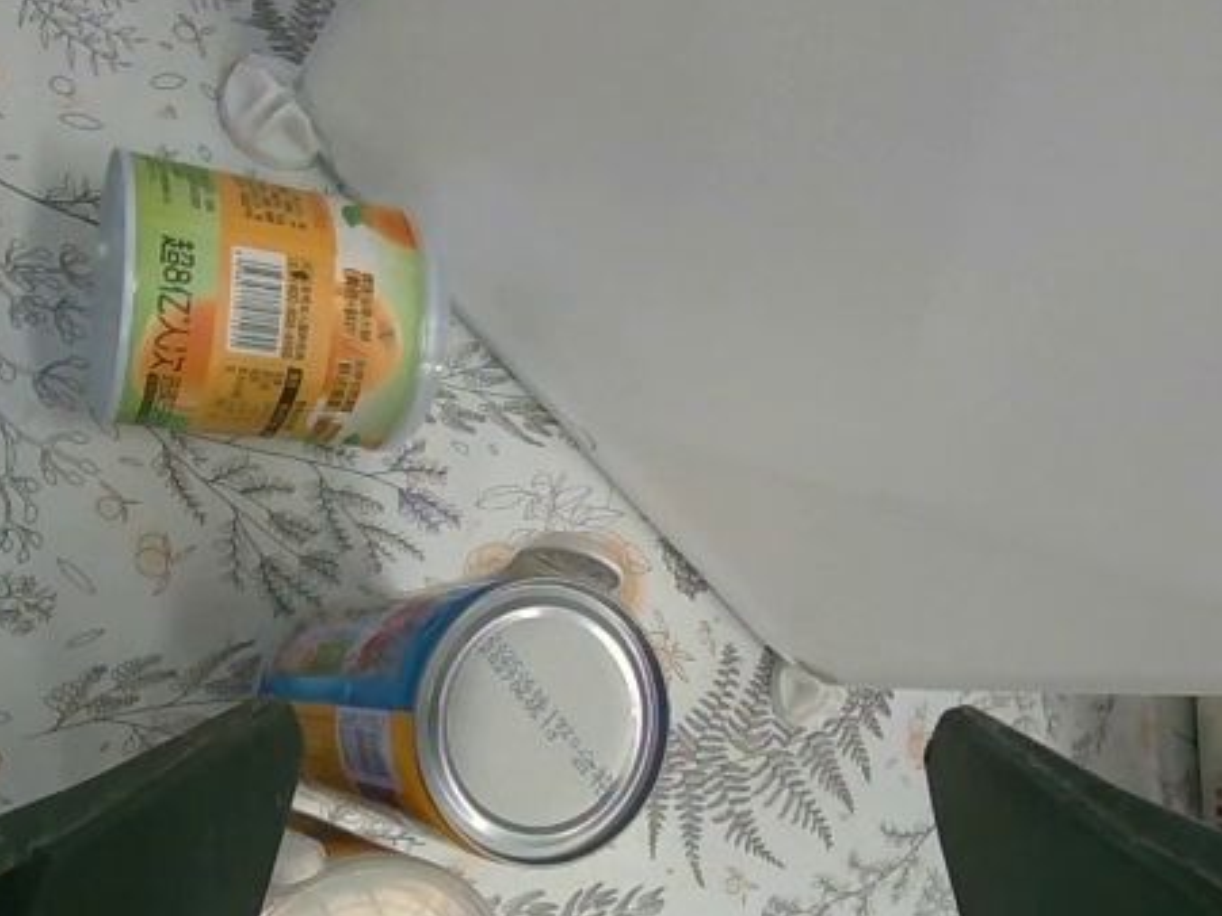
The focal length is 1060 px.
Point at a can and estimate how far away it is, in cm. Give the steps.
Location: (497, 708)
Opposite edges: (463, 586), (463, 846)
Span in pixels = 846 - 586 = 260 px
Physical span: about 5.6 cm
Depth = focal length * physical span / span in pixels = 1060 * 5.6 / 260 = 22.8 cm
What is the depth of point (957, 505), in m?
0.309
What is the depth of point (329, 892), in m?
0.206
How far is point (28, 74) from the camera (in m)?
0.314
